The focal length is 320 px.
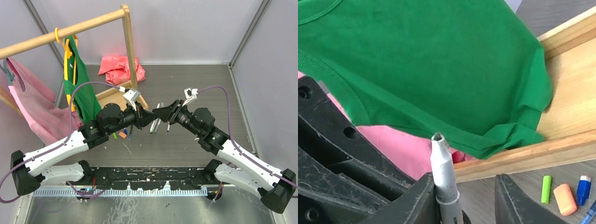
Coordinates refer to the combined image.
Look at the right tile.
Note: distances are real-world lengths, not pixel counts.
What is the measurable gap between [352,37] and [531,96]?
0.302 metres

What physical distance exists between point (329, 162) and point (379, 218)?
0.322 ft

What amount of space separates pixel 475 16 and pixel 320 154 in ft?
1.192

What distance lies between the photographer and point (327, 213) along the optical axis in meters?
0.170

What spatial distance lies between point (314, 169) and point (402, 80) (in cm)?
28.9

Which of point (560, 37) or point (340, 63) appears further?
point (560, 37)

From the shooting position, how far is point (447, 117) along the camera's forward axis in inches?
19.12

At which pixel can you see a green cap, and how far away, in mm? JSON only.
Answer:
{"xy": [546, 189], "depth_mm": 457}

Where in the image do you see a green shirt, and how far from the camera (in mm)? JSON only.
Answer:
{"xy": [418, 31], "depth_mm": 440}

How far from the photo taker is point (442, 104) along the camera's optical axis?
475 mm

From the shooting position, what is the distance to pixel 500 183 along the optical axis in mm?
123

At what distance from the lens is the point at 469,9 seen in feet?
1.562

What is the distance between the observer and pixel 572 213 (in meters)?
0.413

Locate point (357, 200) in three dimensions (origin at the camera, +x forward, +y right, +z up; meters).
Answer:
(0.148, -0.041, -0.041)

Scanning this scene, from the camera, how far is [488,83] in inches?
20.17

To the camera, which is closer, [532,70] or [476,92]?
[476,92]

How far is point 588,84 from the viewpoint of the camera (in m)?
0.494

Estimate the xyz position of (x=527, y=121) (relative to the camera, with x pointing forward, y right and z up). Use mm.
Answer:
(547, 140, -16)

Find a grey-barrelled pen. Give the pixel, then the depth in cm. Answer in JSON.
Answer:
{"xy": [448, 220], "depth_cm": 13.3}

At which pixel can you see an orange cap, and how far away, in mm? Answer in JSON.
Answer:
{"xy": [566, 200], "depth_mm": 413}

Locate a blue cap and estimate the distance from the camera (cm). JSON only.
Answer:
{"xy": [584, 189], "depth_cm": 40.6}

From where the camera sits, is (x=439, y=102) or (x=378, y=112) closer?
(x=378, y=112)
